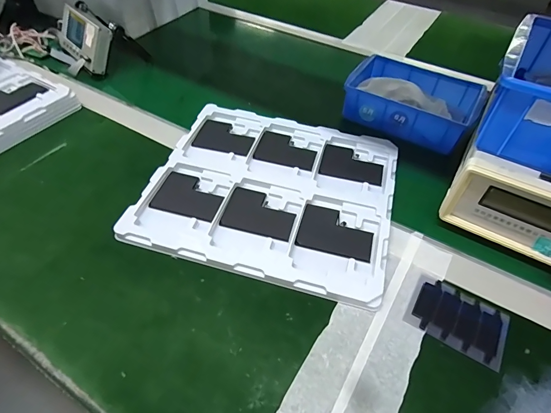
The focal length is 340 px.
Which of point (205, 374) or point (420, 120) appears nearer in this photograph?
point (205, 374)

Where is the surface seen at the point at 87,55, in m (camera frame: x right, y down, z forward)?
(-0.341, -0.274, 0.626)

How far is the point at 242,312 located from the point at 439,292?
0.710 feet

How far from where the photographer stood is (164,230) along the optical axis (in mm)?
419

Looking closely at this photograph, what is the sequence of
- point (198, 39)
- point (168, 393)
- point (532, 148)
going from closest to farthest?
point (168, 393), point (532, 148), point (198, 39)

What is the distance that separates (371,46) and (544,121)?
517 mm

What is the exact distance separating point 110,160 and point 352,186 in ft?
1.138

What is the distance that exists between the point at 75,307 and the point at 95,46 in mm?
478

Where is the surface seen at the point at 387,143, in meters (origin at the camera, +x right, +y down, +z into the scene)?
(0.169, -0.095, 0.522)

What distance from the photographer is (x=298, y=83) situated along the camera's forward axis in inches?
27.19

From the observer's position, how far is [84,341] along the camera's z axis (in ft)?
1.098

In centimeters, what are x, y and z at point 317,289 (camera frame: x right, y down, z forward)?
(4.6, 8.9, 37.0)

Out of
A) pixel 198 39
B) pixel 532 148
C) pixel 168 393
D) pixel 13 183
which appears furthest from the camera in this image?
pixel 198 39

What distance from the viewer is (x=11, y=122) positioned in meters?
0.524

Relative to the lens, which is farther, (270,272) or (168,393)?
(270,272)

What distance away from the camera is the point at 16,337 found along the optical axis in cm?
33.6

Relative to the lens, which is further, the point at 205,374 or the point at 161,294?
the point at 161,294

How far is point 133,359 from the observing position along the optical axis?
32.7cm

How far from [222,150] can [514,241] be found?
0.396 meters

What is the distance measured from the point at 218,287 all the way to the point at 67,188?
0.842 feet

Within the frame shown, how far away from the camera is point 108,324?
34.9 cm

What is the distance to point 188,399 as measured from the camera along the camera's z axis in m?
0.308

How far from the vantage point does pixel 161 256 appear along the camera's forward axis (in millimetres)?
401
